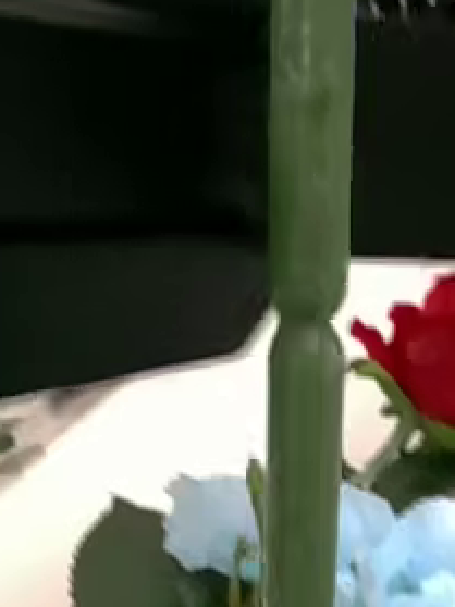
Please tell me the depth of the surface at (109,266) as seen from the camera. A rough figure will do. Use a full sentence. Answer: The camera sees the surface at (109,266) at a depth of 11 centimeters.
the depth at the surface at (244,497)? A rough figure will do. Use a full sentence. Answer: From the lens, the surface at (244,497) is about 31 centimeters away.
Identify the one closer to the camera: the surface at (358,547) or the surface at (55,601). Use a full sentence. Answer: Looking at the surface at (358,547) and the surface at (55,601), what sits nearer the lens is the surface at (358,547).
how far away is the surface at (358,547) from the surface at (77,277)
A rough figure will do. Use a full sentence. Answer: Measured in 3D, the distance from the surface at (77,277) to the surface at (358,547) is 18 centimeters.
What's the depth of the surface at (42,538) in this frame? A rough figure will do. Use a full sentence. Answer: Relative to the camera, the surface at (42,538) sits at a depth of 51 centimeters.
